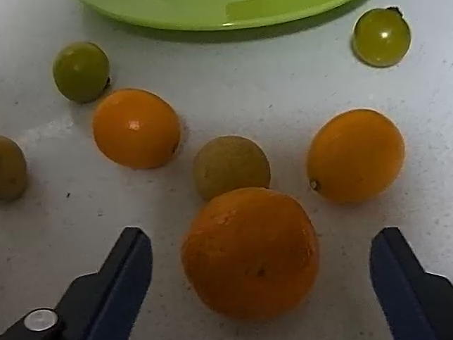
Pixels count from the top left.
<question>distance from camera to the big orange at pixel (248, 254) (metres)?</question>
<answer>0.113 m</answer>
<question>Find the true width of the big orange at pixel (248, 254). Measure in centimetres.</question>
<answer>3.9 cm</answer>
